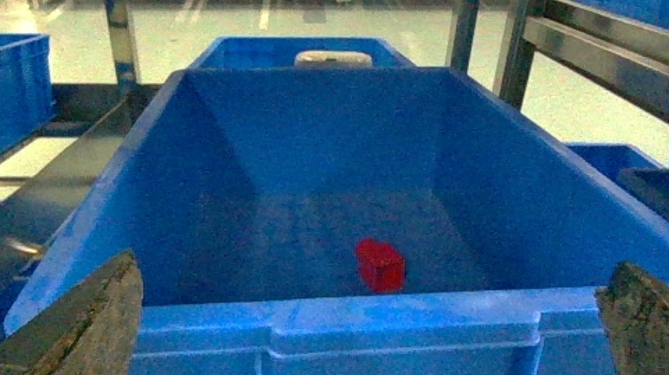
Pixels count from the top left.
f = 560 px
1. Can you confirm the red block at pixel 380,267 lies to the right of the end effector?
Yes
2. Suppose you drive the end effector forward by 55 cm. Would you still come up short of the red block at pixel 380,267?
No
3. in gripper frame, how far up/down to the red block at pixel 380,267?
29.8 cm down
